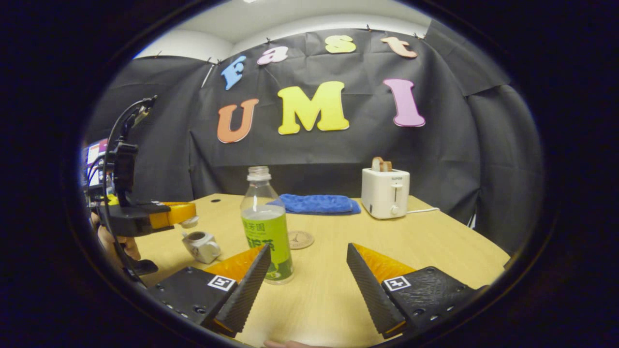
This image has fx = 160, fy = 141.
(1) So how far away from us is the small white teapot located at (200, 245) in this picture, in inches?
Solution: It's roughly 8.2 inches from the lens.
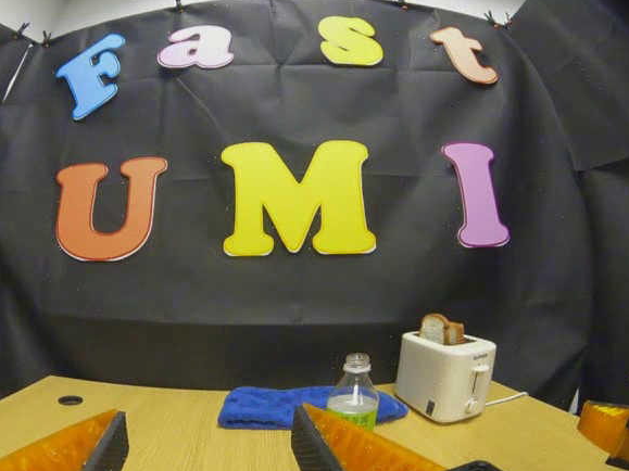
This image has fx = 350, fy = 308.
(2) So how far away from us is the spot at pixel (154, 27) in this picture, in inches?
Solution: It's roughly 33.4 inches from the lens.
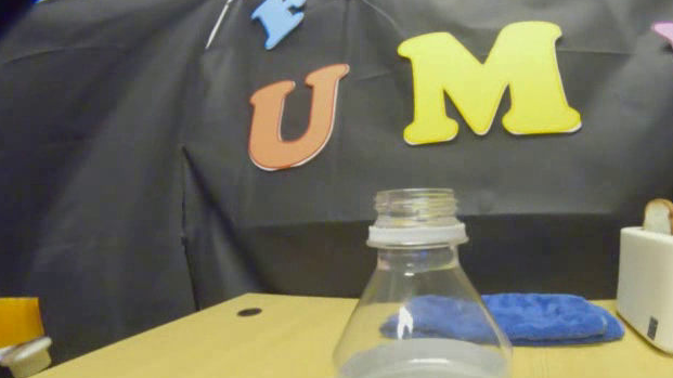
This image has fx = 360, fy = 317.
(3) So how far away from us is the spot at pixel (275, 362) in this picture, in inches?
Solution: It's roughly 16.3 inches from the lens.
